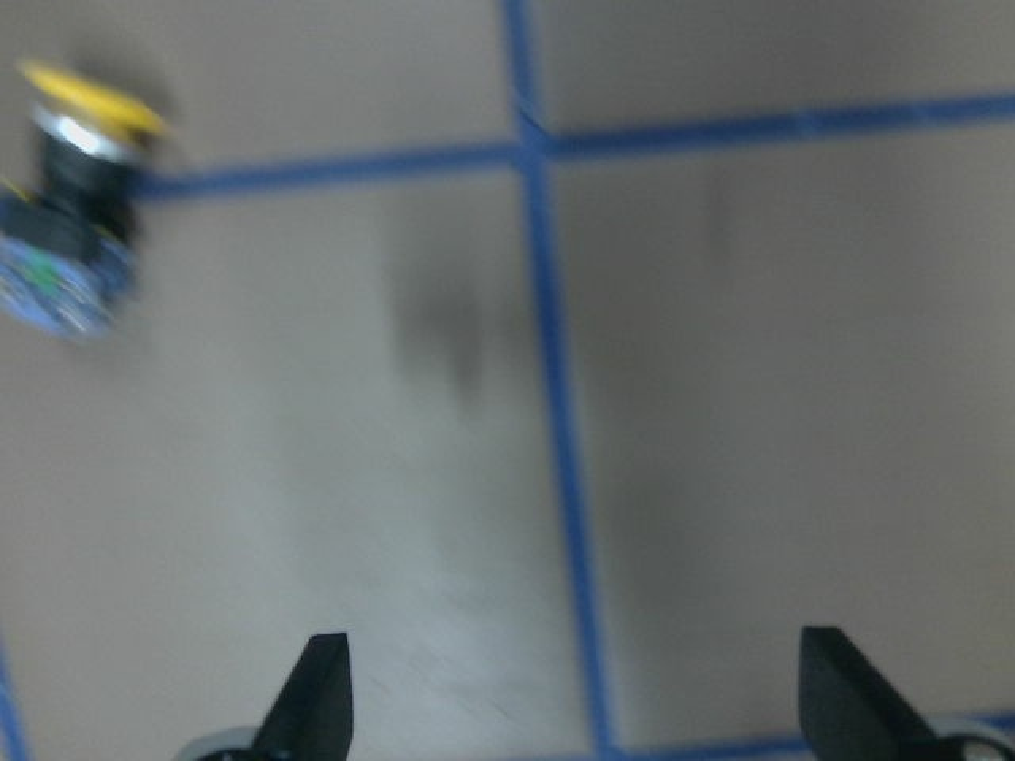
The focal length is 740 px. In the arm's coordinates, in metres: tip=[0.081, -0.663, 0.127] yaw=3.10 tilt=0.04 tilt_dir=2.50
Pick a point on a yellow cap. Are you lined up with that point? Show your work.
Yellow cap: at (118, 114)
Going straight down, the gripper lands at: (535, 486)
Error right in the picture ≈ -0.135 m
Error up in the picture ≈ 0.135 m
Picture right, in the arm's axes = (cos(yaw), sin(yaw)) = (cos(3.10), sin(3.10)) = (-0.999, 0.042)
Picture up, in the arm's axes = (-sin(yaw), cos(yaw)) = (-0.042, -0.999)
Move = error right · picture right + error up · picture up = -0.135 · (-0.999, 0.042) + 0.135 · (-0.042, -0.999) = (0.129, -0.141) m
Goal = tip + move = (0.081, -0.663) + (0.129, -0.141) = (0.210, -0.804) m
Length of the move = √(0.129² + (-0.141)²) = 0.191 m
Lined up (within 0.02 m)? 0.191 ≥ 0.02, so no
